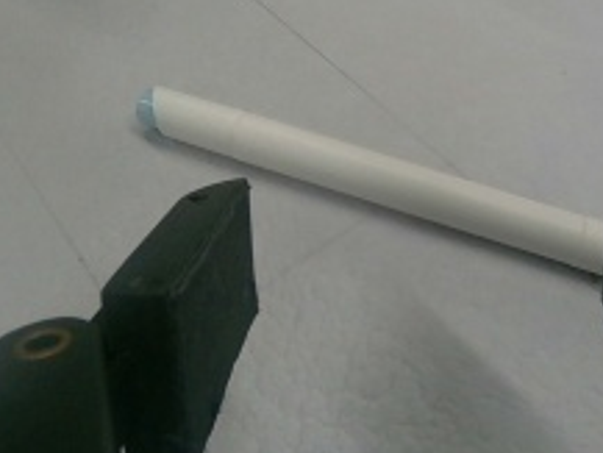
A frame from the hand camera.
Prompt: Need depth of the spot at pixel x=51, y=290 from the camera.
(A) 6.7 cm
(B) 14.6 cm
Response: B

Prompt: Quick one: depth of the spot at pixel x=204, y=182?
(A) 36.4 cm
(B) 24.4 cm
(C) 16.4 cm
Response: C

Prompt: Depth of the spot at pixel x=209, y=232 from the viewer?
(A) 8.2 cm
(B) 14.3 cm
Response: A

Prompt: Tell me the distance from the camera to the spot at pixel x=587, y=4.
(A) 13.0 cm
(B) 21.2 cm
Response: B

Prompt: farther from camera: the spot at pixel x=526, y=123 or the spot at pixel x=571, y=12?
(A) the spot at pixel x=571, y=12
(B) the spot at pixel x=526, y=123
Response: A

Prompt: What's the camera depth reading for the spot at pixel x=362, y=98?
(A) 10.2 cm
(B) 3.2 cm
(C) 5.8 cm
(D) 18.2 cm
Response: D

